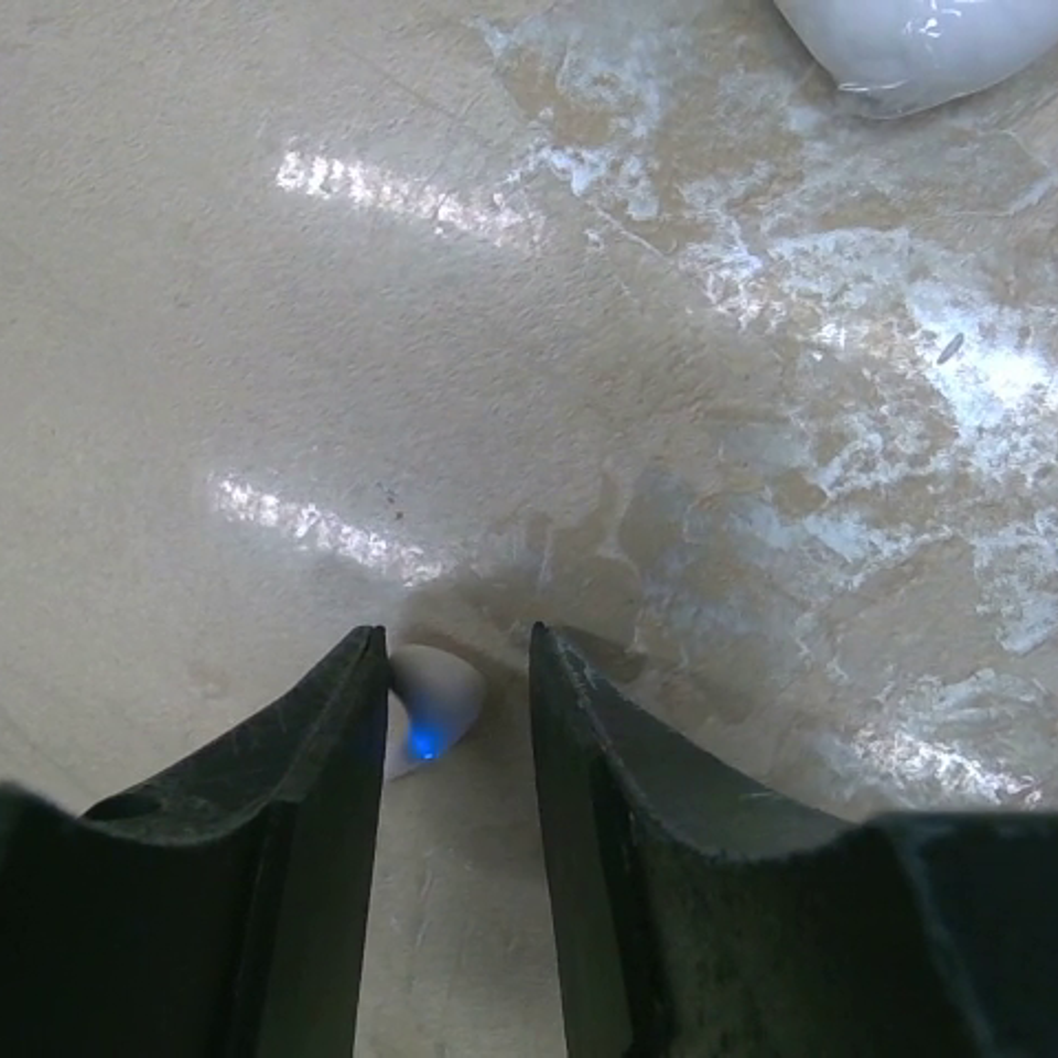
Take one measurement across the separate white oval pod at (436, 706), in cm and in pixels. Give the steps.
Physical size ≈ 1.9 cm
Edges: (435, 759), (439, 651)
Size in pixels = √((439 − 435)² + (759 − 651)²) = 108 px
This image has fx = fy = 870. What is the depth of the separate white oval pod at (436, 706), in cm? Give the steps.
Distance = focal length × physical size ÷ size in pixels = 870 × 1.9 ÷ 108 = 15.3 cm
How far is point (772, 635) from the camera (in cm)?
14.2
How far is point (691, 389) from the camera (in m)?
0.139
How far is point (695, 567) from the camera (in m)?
0.143
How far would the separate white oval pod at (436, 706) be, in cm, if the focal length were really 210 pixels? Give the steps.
Distance = focal length × physical size ÷ size in pixels = 210 × 1.9 ÷ 108 = 3.7 cm
